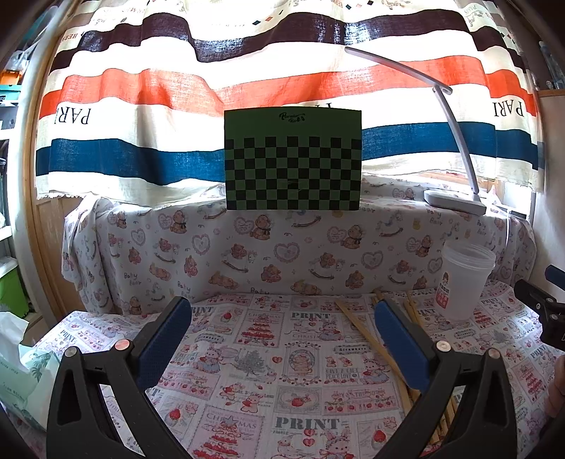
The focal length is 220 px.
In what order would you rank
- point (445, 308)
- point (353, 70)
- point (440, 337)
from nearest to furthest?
point (440, 337), point (445, 308), point (353, 70)

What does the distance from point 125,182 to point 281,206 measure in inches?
9.91

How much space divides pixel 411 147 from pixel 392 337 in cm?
41.2

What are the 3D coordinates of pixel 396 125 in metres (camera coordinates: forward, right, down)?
(0.341, 0.226, -0.216)

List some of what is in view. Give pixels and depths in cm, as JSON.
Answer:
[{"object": "cup", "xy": [464, 281], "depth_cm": 21.0}, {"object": "striped curtain", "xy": [141, 92], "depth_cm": 24.6}, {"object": "green checkered box", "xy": [293, 159], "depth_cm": 24.8}, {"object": "chopsticks", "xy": [367, 335], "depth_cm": 23.4}]

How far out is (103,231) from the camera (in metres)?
0.31

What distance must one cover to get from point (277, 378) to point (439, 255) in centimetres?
32.0

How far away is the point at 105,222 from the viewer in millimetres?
303

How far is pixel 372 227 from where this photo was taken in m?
0.29

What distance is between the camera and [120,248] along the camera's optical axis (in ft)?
1.04

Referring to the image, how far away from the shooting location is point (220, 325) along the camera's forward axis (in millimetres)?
260

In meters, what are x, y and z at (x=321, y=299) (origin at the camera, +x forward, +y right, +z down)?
(0.317, 0.061, 0.098)

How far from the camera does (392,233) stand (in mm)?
295

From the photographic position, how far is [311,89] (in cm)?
34.5

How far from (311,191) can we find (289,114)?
0.323 feet

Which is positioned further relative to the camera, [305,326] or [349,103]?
[349,103]

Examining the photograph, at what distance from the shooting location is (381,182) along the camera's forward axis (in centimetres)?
38.0

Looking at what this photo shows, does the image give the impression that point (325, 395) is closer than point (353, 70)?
Yes
